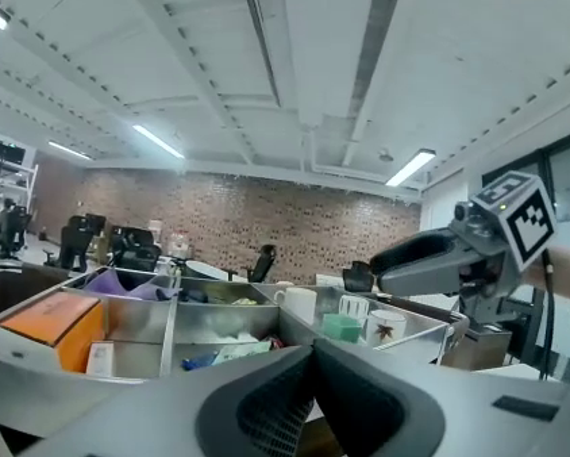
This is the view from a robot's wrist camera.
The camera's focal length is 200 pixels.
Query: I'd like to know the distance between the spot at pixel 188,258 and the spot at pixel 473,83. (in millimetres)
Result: The spot at pixel 188,258 and the spot at pixel 473,83 sit about 4631 millimetres from each other.
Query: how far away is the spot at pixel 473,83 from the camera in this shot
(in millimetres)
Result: The z-distance from the camera to the spot at pixel 473,83 is 1186 millimetres.
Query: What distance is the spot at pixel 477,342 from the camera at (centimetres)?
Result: The spot at pixel 477,342 sits 108.7 centimetres from the camera.
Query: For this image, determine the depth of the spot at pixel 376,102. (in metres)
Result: Measured from the camera, the spot at pixel 376,102 is 1.917 metres away.
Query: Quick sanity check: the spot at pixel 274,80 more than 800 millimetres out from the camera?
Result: Yes.
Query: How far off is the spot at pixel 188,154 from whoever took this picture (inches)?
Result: The spot at pixel 188,154 sits 150.4 inches from the camera.
